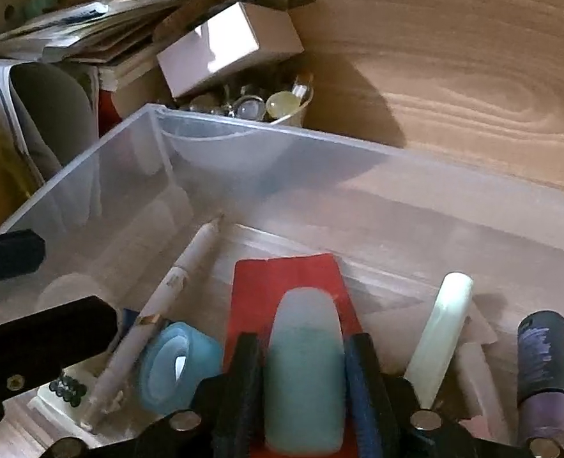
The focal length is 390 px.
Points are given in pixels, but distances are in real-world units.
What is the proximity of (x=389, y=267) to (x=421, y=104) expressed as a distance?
0.427 feet

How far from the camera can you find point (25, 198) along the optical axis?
0.23 m

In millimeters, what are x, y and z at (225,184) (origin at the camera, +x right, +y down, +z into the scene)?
(-32, -26, 225)

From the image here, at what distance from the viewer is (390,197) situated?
6.84 inches

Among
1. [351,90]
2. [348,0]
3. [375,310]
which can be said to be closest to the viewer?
[375,310]

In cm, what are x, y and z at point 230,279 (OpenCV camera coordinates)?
(-2.8, 2.8, 21.4)

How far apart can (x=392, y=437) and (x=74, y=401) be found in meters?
0.14

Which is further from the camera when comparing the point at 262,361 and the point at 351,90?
the point at 351,90

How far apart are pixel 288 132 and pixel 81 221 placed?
0.372 ft

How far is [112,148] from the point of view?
0.19 metres

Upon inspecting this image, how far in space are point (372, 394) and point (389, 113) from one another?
23.4 centimetres

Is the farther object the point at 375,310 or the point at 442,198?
the point at 375,310

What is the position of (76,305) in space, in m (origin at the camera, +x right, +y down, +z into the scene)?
(-0.059, 0.021, 0.101)

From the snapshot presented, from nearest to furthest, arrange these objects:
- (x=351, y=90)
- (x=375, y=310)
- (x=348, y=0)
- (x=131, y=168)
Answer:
(x=375, y=310), (x=131, y=168), (x=348, y=0), (x=351, y=90)

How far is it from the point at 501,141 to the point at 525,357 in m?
0.17

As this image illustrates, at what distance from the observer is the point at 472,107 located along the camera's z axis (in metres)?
0.24

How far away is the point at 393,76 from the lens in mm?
255

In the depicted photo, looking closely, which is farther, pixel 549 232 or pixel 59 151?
pixel 59 151

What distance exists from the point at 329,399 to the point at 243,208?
14.6 centimetres

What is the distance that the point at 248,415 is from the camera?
0.283ft

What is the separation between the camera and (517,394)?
0.13m

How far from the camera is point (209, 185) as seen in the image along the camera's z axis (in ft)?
0.77

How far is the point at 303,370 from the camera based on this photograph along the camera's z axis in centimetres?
11.0
